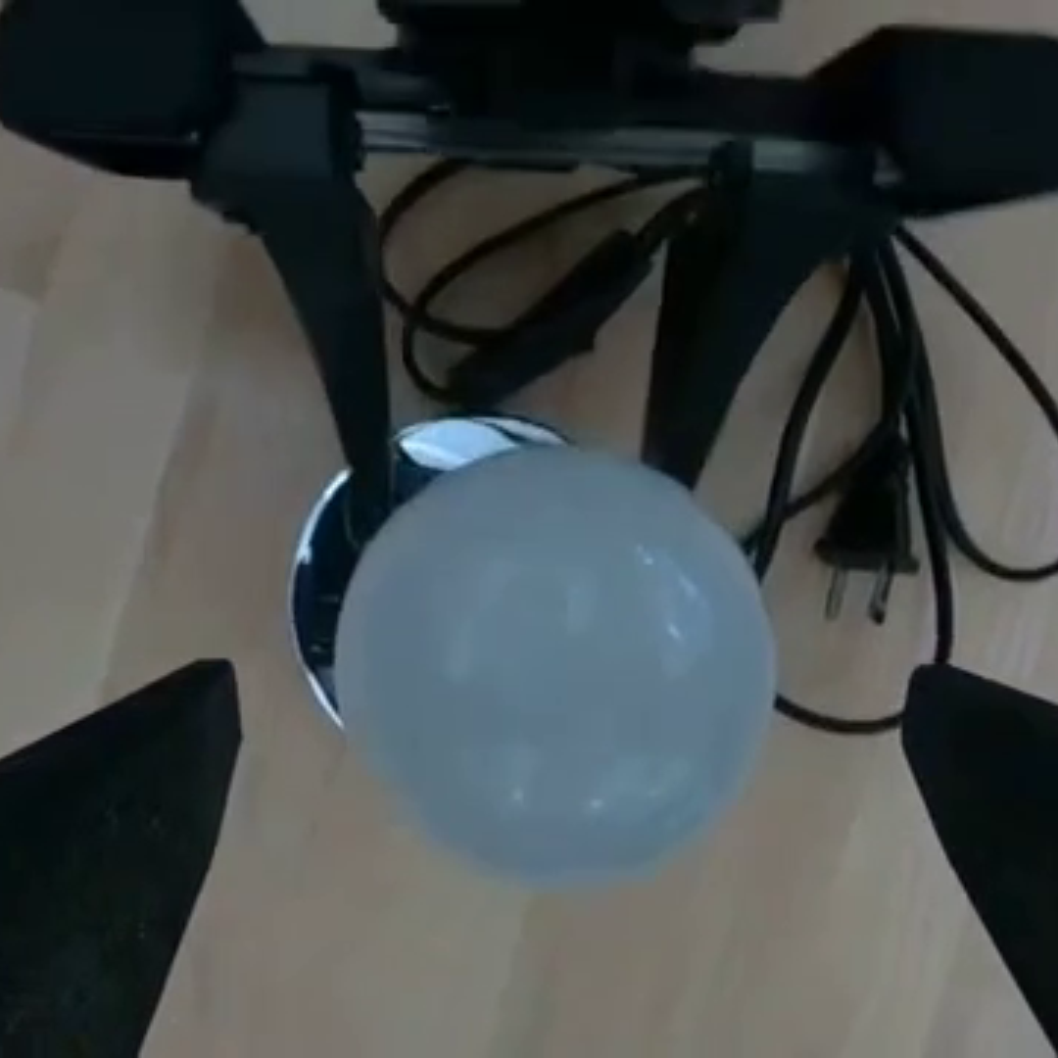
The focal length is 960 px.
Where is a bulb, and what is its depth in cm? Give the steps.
Location: (553, 633)
Opposite edges: (421, 494), (697, 833)
Span in the image = sqrt((697 - 421)^2 + (833 - 494)^2) = 437 px
Real span: about 5.8 cm
Distance = focal length * real span / span in the image = 960 * 5.8 / 437 = 12.7 cm
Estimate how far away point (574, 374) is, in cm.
27.0
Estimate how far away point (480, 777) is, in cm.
12.3
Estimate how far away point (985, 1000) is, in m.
0.296
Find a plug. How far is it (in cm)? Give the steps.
Location: (862, 545)
Opposite edges: (823, 534), (908, 529)
Span in the image = sqrt((908 - 823)^2 + (534 - 529)^2) = 85 px
Real span: about 2.2 cm
Distance = focal length * real span / span in the image = 960 * 2.2 / 85 = 24.8 cm
